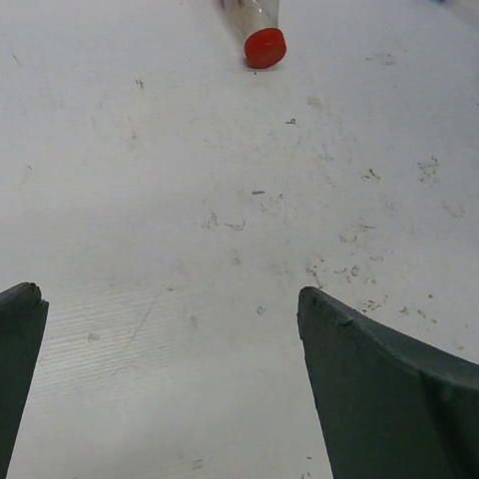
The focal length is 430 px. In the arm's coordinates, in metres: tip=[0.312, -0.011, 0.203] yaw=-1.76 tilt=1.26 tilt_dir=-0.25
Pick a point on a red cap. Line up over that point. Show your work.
Red cap: at (265, 42)
Going straight down, the gripper lands at: (127, 357)
Gap right in the image ≈ 0.114 m
Gap up in the image ≈ 0.297 m
Image right, in the arm's axes = (cos(yaw), sin(yaw)) = (cos(-1.76), sin(-1.76)) = (-0.188, -0.982)
Image up, in the arm's axes = (-sin(yaw), cos(yaw)) = (0.982, -0.188)
Move = gap right * image right + gap up * image up = 0.114 * (-0.188, -0.982) + 0.297 * (0.982, -0.188) = (0.270, -0.168) m
Goal = tip + move = (0.312, -0.011) + (0.270, -0.168) = (0.582, -0.179) m
Length of the move = sqrt(0.270^2 + (-0.168)^2) = 0.318 m
Lined up to begin with (within 0.02 m)? 0.318 >= 0.02, so no
